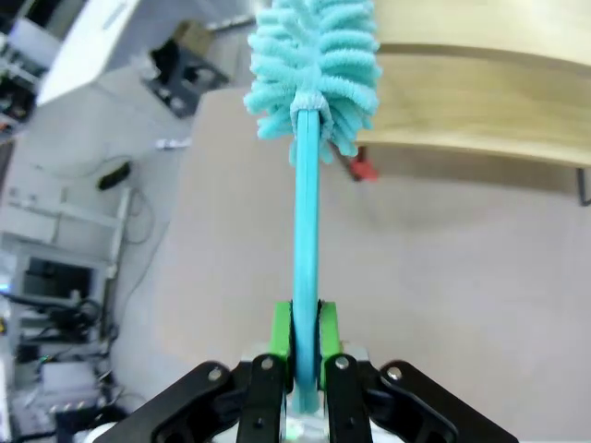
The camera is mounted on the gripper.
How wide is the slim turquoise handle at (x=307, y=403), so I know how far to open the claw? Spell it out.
one centimetre

